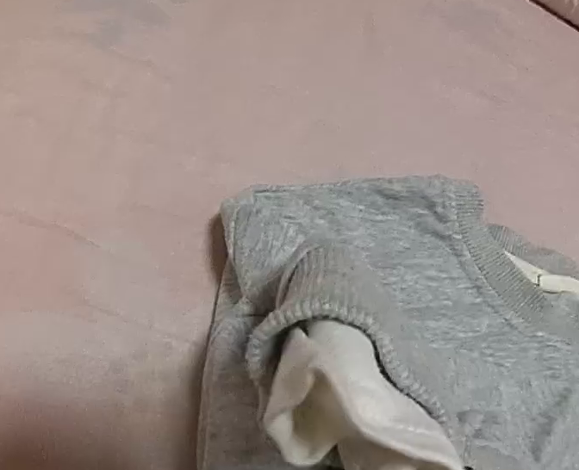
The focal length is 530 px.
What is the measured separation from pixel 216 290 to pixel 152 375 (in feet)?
0.15

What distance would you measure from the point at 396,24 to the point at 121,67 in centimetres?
21.3

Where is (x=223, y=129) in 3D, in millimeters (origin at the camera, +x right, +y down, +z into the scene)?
(-35, -54, 266)

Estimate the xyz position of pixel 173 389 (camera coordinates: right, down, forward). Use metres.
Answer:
(-0.044, 0.054, 0.185)

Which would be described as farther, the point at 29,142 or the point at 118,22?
the point at 118,22

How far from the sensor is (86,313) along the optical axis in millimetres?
192

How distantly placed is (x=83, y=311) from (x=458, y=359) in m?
0.16

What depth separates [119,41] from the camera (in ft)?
0.93

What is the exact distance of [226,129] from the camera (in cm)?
26.6

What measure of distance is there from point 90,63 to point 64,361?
0.17m

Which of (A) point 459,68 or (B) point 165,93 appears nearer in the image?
(B) point 165,93

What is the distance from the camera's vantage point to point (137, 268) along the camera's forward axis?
0.21m

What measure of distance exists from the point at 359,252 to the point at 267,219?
4.9 cm

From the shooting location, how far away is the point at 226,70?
0.29 meters

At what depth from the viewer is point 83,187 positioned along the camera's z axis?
0.22 meters

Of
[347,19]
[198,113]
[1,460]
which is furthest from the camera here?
[347,19]

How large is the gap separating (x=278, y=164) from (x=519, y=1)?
411mm

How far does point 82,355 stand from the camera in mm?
183

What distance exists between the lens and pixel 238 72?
0.29 m

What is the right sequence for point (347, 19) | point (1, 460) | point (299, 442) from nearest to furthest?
point (299, 442)
point (1, 460)
point (347, 19)

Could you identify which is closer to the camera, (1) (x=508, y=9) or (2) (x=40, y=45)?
(2) (x=40, y=45)

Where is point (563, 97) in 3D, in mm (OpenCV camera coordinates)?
(229, -132, 412)

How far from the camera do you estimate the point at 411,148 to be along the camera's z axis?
300 mm
